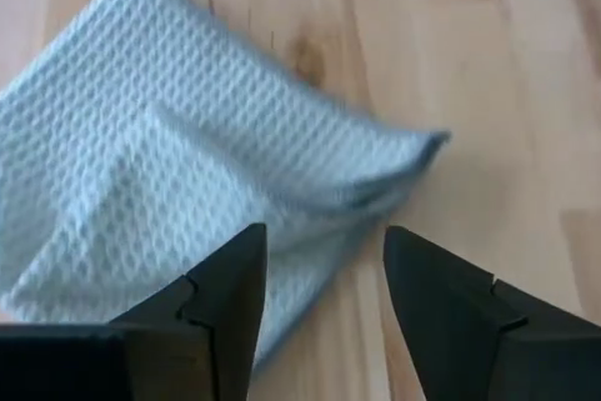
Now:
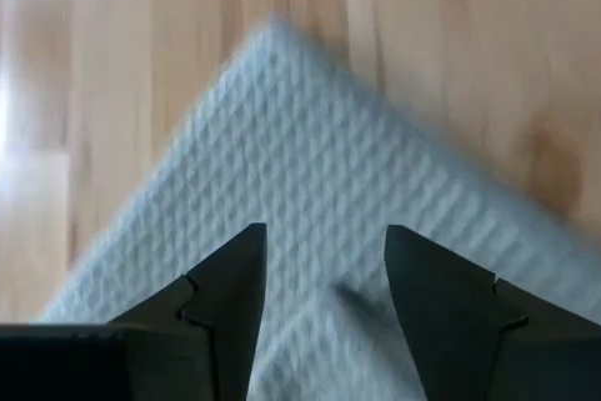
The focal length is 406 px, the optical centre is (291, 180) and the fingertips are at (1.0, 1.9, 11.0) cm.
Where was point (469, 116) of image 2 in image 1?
[262, 26]
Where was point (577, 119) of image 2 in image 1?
[323, 31]
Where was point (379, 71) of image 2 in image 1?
out of view
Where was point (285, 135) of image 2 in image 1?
[142, 30]
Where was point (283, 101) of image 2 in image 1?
[140, 8]
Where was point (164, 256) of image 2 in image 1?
[42, 116]
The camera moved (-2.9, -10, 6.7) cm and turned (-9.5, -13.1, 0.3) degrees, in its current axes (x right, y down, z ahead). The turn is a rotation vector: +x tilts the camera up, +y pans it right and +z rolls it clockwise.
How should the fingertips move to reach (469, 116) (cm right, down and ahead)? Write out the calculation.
Same point in image 1: (262, 26)
Lens distortion: small
Corrected for the turn = (262, 26) rotated by (9.5, 13.1, -0.3) degrees = (356, -59)
Parallax in y = -59 - 116 = -175 px
Pixels from centre = -59 - 180 = -239 px
Depth = (focal length * move down - pixels from centre * move ahead) / parallax = (406 * (-10) - (-239) * 6.7) / (-175) = (-4060 - (-1601.3)) / (-175) = -2458.7 / (-175) = 14.0 cm
Right of the camera = (x - centre x) * depth / focal length = (469 - 291) * 14.0 / 406 = 6.1 cm
Down from the camera = (y - centre y) * depth / focal length = (116 - 180) * 14.0 / 406 = -2.2 cm
From the fingertips = (right, down, depth) - fingertips = (6.1, -2.2, 14.0) - (1.0, 1.9, 11.0) = (5.1, -4.1, 3.0) cm
Would closing now pinch that exact spot? no
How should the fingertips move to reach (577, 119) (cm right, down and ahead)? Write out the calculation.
Same point in image 1: (323, 31)
Lens distortion: small
Corrected for the turn = (323, 31) rotated by (9.5, 13.1, -0.3) degrees = (426, -62)
Parallax in y = -62 - 119 = -181 px
Pixels from centre = -62 - 180 = -242 px
Depth = (focal length * move down - pixels from centre * move ahead) / parallax = (406 * (-10) - (-242) * 6.7) / (-181) = (-4060 - (-1621.4)) / (-181) = -2438.6 / (-181) = 13.5 cm
Right of the camera = (x - centre x) * depth / focal length = (577 - 291) * 13.5 / 406 = 9.5 cm
Down from the camera = (y - centre y) * depth / focal length = (119 - 180) * 13.5 / 406 = -2.0 cm
From the fingertips = (right, down, depth) - fingertips = (9.5, -2.0, 13.5) - (1.0, 1.9, 11.0) = (8.5, -3.9, 2.5) cm
Would closing now pinch that exact spot? no
